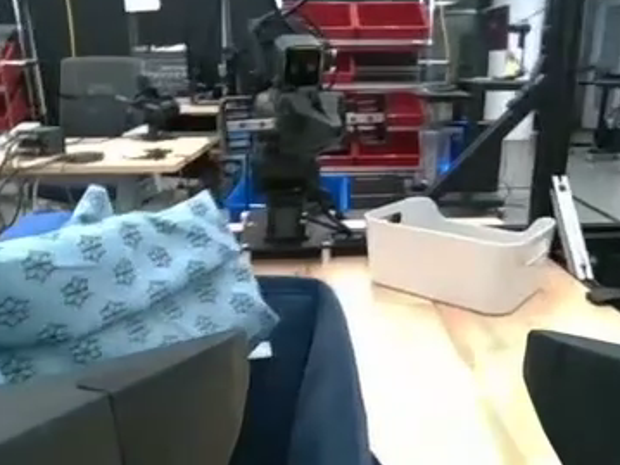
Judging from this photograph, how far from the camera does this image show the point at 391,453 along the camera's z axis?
36.8 cm

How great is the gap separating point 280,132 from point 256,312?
0.394 metres

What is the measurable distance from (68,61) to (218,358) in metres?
3.327

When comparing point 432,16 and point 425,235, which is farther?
point 432,16

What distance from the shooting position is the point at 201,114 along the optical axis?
3.577 m

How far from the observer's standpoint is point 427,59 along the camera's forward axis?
148.93 inches

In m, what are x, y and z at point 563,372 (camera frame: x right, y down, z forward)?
(0.042, 0.023, 0.088)

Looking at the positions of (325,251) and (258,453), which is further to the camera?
(325,251)

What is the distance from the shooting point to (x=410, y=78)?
378.9 cm

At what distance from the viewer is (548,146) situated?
0.734 metres

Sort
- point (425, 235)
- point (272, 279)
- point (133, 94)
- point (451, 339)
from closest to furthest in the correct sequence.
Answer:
point (272, 279)
point (451, 339)
point (425, 235)
point (133, 94)

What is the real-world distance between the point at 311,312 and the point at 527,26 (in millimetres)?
4104

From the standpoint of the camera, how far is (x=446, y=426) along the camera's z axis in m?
0.395

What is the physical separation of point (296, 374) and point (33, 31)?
4.514 meters

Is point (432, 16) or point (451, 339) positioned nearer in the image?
point (451, 339)

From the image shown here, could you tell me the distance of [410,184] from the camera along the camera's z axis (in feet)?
12.387

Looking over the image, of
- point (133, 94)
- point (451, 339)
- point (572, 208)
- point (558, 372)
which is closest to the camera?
point (558, 372)

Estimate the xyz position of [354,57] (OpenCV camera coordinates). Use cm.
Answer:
(30.5, -115.4, 376.1)

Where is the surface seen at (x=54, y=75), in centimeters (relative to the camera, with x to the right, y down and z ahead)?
(-182.6, -112.3, 416.6)

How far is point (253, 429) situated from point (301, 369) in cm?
4.9

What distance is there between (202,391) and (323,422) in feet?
0.569

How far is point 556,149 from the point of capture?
73.3 centimetres

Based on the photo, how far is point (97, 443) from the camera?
56mm
